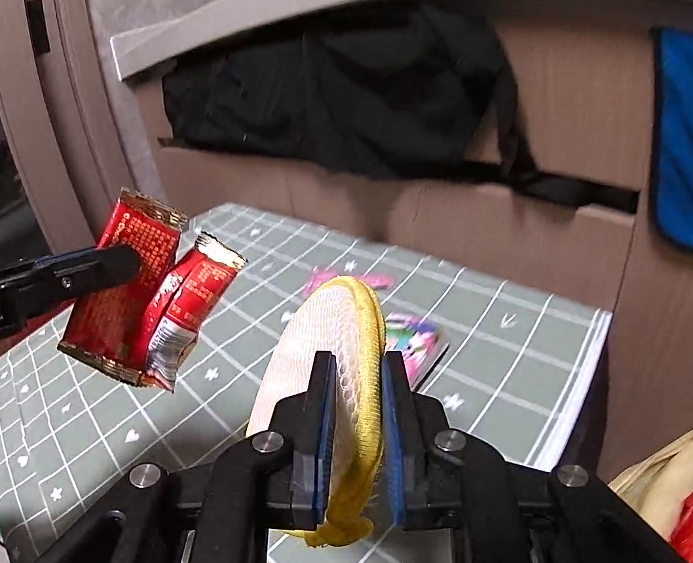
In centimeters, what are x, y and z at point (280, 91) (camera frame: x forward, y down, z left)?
(44.0, -22.6, 8.0)

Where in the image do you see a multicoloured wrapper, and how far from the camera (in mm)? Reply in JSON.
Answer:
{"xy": [416, 340], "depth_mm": 312}

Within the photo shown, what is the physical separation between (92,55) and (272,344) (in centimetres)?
77.9

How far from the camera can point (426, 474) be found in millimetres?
72

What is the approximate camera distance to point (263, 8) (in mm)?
373

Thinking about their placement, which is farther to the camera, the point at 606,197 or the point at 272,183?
the point at 272,183

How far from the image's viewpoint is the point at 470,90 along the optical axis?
0.969ft

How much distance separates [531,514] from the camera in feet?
0.20

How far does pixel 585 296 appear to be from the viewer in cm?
33.5

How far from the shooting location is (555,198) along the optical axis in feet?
1.01

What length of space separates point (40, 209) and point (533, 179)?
0.94 metres

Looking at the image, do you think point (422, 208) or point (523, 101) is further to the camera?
point (422, 208)

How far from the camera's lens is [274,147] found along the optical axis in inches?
20.16

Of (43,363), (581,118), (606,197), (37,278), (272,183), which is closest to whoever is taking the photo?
(37,278)

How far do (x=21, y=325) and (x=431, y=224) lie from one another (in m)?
0.38

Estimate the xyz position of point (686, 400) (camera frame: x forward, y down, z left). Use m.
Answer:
(0.297, 0.132, -0.353)

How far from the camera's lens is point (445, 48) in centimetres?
28.1

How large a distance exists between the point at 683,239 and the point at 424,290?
0.834 ft
